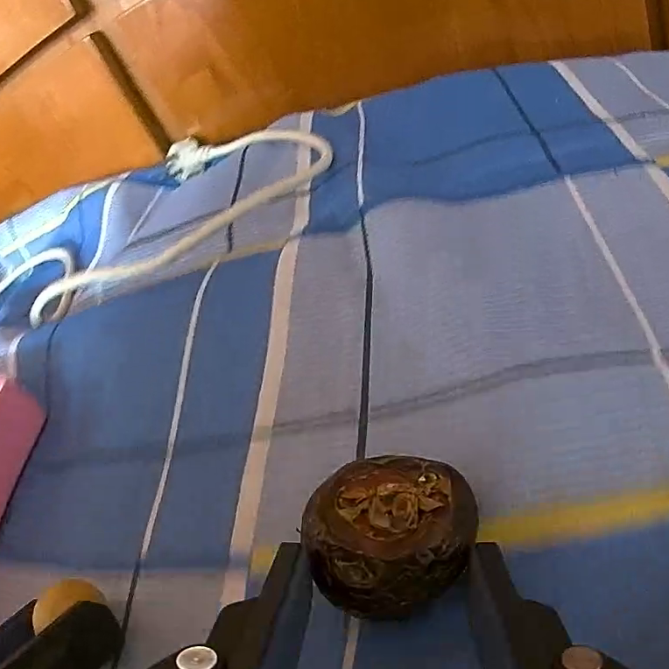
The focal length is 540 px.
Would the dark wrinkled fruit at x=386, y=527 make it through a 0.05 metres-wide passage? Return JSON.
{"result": true}
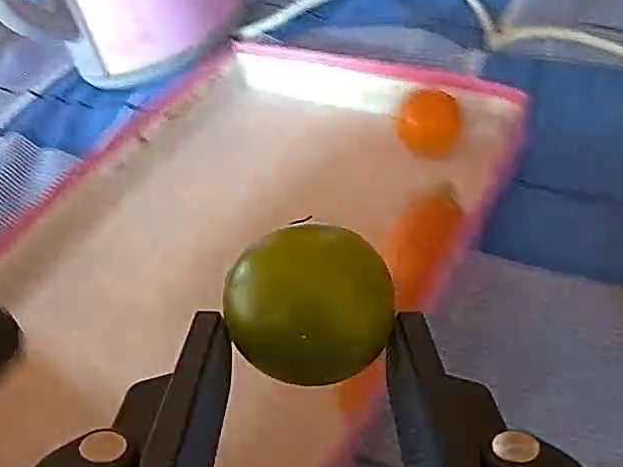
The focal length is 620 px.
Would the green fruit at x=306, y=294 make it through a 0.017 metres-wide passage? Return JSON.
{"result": false}
